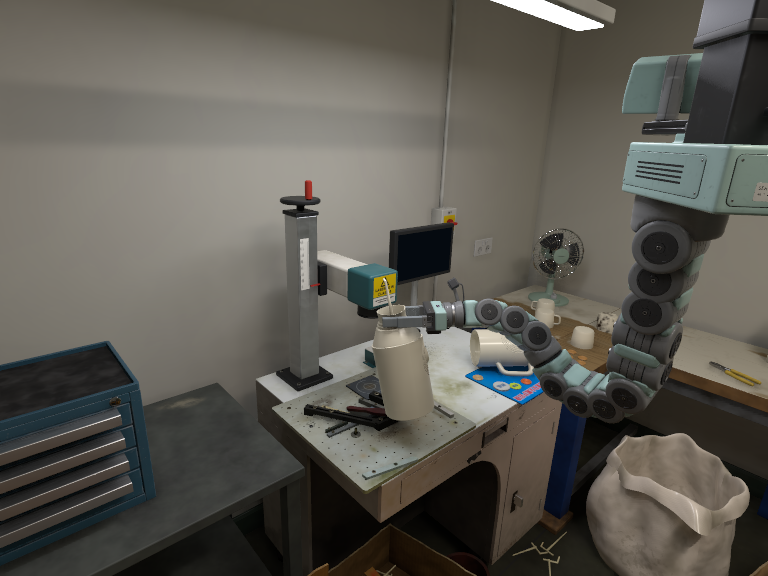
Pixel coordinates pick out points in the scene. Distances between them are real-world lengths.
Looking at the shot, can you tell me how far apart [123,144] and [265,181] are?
0.43m

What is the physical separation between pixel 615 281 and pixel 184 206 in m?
2.13

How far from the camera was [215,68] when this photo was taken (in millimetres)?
1341

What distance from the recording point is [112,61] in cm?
117.4

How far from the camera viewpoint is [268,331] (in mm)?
1690

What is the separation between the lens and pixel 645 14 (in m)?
2.12

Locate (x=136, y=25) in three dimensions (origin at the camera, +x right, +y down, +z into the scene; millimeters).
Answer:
(-638, -676, 1188)

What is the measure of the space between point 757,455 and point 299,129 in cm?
245.2

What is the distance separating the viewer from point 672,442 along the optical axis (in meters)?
1.84

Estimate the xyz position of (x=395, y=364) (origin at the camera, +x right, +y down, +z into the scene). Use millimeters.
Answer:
(28, 187, 1128)

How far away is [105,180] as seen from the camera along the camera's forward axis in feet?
4.03

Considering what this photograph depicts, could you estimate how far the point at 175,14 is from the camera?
4.066 feet

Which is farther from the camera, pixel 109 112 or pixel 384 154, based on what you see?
pixel 384 154

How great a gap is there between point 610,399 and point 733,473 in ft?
5.84

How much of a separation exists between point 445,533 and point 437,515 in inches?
5.30

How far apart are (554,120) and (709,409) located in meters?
1.67

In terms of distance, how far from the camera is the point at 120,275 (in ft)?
4.31

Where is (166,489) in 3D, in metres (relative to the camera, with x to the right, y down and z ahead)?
(-0.516, 0.478, 1.093)

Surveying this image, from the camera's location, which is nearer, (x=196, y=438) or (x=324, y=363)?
(x=196, y=438)

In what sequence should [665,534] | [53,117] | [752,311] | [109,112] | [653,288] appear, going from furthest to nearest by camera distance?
[752,311] > [665,534] > [109,112] > [53,117] > [653,288]

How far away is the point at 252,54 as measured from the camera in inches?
55.13

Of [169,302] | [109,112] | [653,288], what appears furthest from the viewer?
[169,302]
